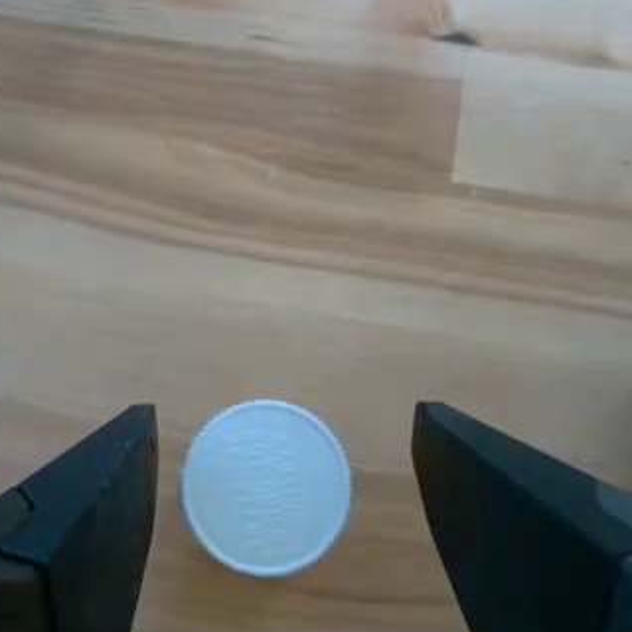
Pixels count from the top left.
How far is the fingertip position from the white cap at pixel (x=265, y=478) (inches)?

0.5 in.

